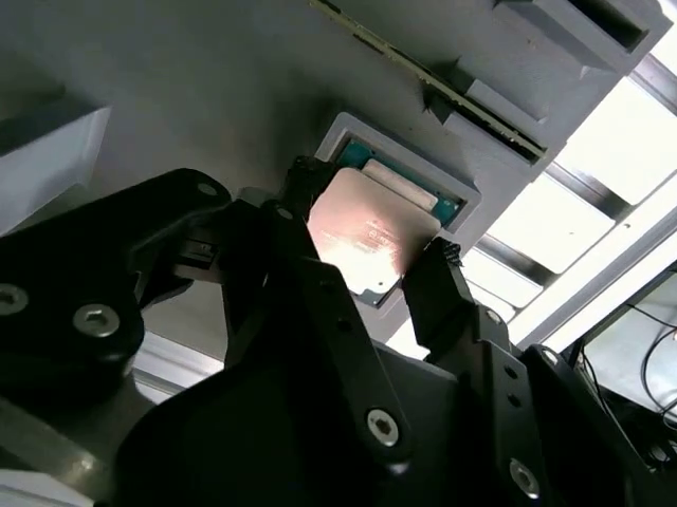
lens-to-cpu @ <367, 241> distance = 0.148 meters
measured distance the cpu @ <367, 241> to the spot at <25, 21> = 0.128 meters
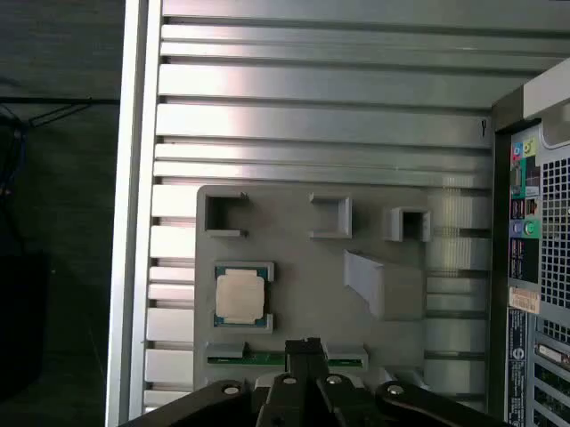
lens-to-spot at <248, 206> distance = 0.336 meters
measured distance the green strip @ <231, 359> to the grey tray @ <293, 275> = 0.093 meters
